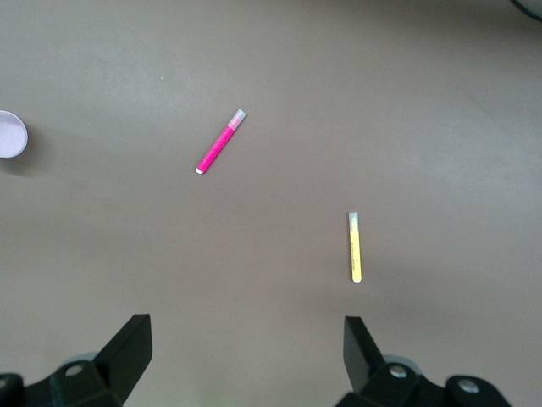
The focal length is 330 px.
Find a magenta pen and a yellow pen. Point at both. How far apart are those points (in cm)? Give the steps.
Magenta pen: pixel (238, 118), depth ≈ 57.2 cm
Yellow pen: pixel (352, 216), depth ≈ 60.0 cm
Difference across the image ≈ 26.9 cm
Depth difference = 60.0 - 57.2 = 2.8 cm
Distance = sqrt(difference across the image^2 + depth difference^2) = sqrt(26.9^2 + 2.8^2) = 27.0 cm
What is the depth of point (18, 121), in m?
0.557
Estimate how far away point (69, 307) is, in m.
0.621
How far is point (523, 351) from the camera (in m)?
0.638
